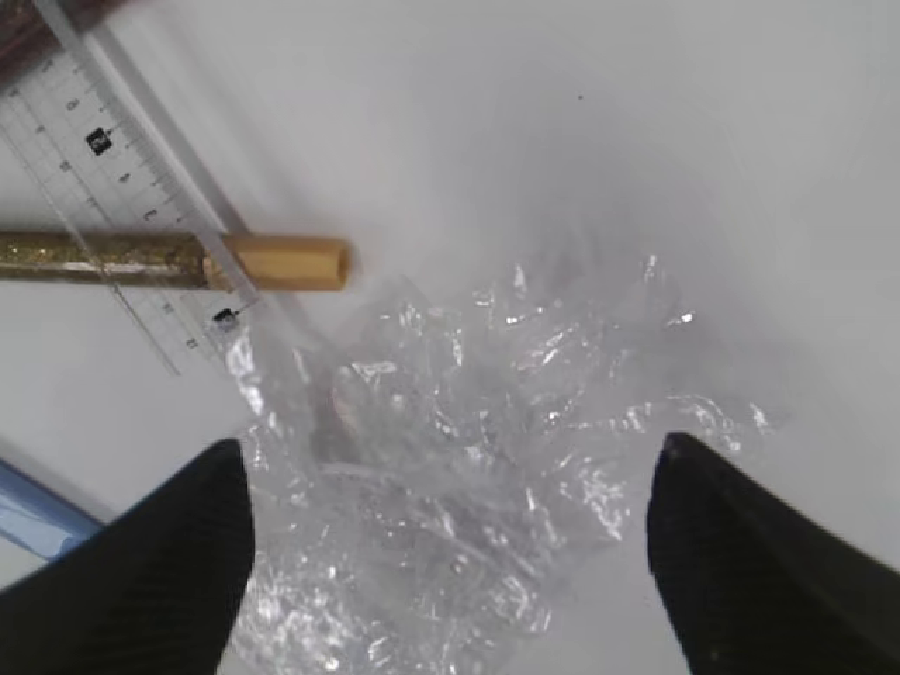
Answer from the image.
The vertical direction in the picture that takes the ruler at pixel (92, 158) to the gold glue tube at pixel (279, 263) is down.
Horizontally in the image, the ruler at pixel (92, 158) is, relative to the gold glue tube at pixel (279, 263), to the left.
